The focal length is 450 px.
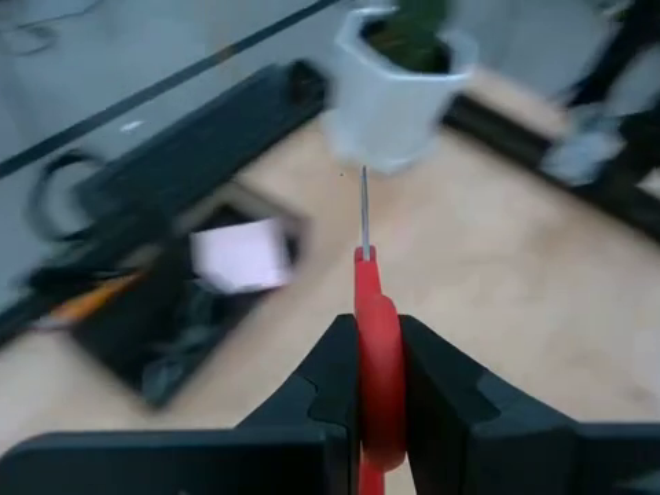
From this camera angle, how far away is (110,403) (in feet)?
1.129

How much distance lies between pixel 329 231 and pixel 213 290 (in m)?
0.145

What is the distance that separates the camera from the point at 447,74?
1.525ft

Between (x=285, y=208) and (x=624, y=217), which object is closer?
(x=285, y=208)

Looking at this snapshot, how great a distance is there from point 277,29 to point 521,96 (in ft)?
6.280

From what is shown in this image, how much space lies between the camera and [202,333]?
37.5 centimetres

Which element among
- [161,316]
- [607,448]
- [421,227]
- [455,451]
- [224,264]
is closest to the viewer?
[607,448]

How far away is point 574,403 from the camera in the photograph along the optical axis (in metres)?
0.400

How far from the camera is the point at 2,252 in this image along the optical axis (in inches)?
51.84

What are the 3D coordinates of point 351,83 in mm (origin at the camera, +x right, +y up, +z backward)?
(22, 174, -474)

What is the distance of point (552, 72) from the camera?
238.6cm

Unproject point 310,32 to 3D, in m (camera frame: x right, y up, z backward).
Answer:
(-0.104, 1.112, -2.302)

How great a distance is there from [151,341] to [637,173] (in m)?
0.555

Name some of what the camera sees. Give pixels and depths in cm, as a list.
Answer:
- red-handled metal scissors [365, 297]: 10.5 cm
- white plant pot [388, 84]: 43.5 cm

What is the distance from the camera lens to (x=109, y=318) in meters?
0.366

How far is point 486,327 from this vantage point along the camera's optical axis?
433 mm

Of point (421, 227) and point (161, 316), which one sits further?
point (421, 227)

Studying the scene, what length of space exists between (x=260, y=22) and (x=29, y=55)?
41.82 inches
